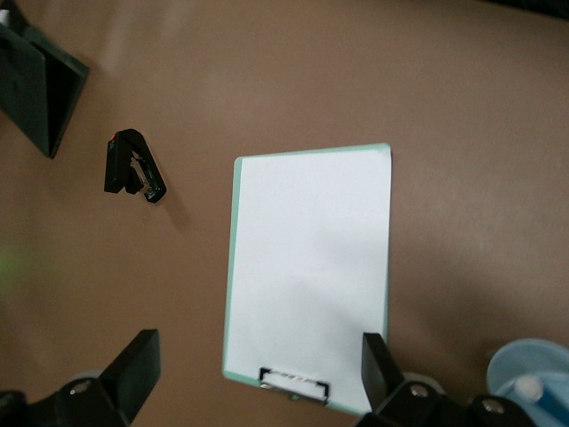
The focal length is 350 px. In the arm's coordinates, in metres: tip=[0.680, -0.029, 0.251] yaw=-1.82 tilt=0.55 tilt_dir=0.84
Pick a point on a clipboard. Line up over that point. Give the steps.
Clipboard: at (307, 277)
Where the gripper would land: (382, 292)
Offset right in the image: about -0.092 m
Offset up in the image: about 0.015 m
Image right, in the arm's axes = (cos(yaw), sin(yaw)) = (cos(-1.82), sin(-1.82)) = (-0.247, -0.969)
Image up, in the arm's axes = (-sin(yaw), cos(yaw)) = (0.969, -0.247)
Move = offset right * image right + offset up * image up = -0.092 * (-0.247, -0.969) + 0.015 * (0.969, -0.247) = (0.037, 0.085) m
Goal = tip + move = (0.680, -0.029) + (0.037, 0.085) = (0.717, 0.056) m
Length of the move = sqrt(0.037^2 + 0.085^2) = 0.093 m
Already lined up (within 0.02 m)? 0.093 >= 0.02, so no
